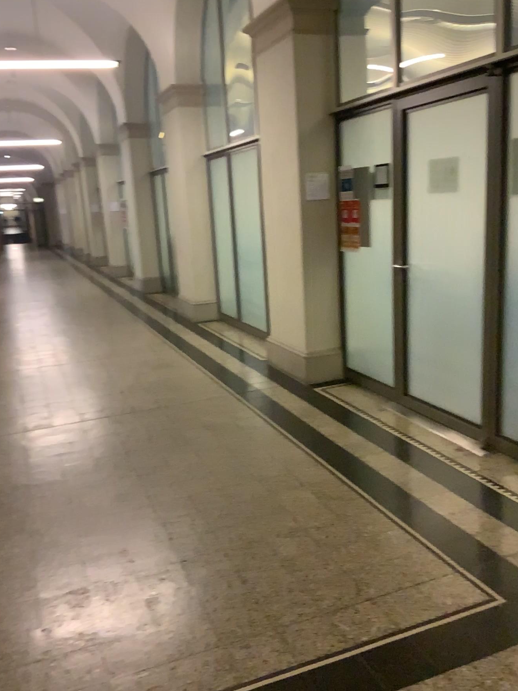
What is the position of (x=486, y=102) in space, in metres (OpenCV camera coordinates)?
(1.20, -1.29, 3.29)

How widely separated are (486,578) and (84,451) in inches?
100

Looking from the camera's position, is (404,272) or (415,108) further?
(404,272)

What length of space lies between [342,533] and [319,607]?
1.81ft

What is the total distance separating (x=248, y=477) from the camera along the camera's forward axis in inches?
140

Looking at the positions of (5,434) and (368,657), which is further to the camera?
(5,434)

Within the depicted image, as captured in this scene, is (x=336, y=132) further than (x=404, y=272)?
Yes

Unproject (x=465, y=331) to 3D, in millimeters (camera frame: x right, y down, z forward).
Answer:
(1228, -84, 3718)

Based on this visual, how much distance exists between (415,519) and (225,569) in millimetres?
951

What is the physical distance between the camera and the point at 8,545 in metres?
2.95

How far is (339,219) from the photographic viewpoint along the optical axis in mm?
4878

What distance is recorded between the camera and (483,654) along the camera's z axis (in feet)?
6.97

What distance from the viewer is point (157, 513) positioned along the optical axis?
319cm

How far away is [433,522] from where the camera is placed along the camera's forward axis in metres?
2.95

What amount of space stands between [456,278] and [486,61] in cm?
120

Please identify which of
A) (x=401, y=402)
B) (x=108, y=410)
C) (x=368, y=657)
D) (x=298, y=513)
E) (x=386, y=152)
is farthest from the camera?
(x=108, y=410)

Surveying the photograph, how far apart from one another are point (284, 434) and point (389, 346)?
1019 mm

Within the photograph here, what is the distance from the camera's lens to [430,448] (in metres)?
3.78

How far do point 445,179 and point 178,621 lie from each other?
9.29ft

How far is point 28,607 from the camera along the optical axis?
2494mm

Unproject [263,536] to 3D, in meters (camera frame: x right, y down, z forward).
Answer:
(0.02, 0.89, 2.92)

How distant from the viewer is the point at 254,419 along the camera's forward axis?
4485 mm

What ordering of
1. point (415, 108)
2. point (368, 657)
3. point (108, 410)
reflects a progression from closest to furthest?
point (368, 657) < point (415, 108) < point (108, 410)
